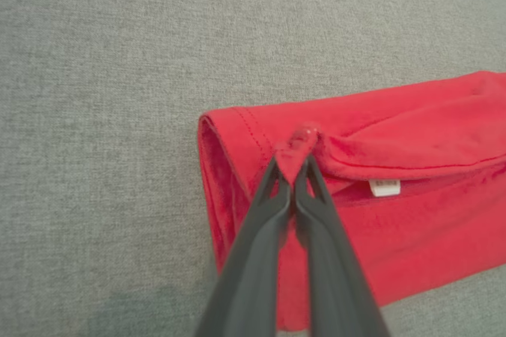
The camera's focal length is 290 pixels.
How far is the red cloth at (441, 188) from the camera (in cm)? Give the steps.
Actual size ≈ 13.1 cm
Edge pixels: (419, 83), (460, 277)
Apparent size = sqrt((460 - 419)^2 + (277 - 83)^2) = 198 px
Depth = focal length * actual size / apparent size = 290 * 13.1 / 198 = 19.2 cm
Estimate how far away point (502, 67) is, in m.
0.273
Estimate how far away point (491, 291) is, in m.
0.188
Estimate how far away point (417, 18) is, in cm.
25.1
